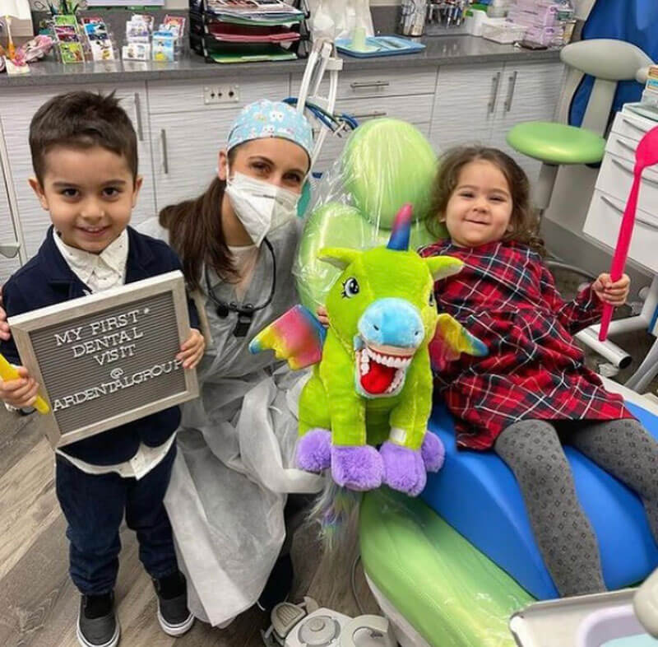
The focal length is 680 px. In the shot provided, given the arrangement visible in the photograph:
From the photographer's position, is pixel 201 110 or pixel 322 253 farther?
pixel 201 110

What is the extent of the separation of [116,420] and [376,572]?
0.54 meters

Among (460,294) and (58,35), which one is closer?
(460,294)

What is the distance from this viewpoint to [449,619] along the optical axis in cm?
111

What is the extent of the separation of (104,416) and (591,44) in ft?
8.42

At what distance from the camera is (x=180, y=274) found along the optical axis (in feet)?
3.63

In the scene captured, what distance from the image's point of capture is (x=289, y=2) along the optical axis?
2918 millimetres

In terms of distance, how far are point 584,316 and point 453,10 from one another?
249 cm

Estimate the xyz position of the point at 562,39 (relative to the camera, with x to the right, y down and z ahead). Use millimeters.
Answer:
(1127, -1369, 3262)

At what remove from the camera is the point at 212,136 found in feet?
8.75

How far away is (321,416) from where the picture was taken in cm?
121

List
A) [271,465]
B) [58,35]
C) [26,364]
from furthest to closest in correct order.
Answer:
[58,35]
[271,465]
[26,364]

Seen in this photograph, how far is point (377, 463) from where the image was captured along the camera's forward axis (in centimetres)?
116

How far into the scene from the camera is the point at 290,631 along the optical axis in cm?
148

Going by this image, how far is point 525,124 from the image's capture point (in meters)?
2.88

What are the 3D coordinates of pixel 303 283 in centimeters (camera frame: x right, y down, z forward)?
(-6, -9, 150)

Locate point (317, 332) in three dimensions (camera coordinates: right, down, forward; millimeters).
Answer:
(-22, 18, 1272)

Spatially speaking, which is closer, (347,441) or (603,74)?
(347,441)

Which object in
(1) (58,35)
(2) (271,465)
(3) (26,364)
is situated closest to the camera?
(3) (26,364)

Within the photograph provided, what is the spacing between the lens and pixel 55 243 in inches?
43.1

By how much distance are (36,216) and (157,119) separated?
22.7 inches

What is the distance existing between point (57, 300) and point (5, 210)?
1.58 metres

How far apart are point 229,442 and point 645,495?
0.85m
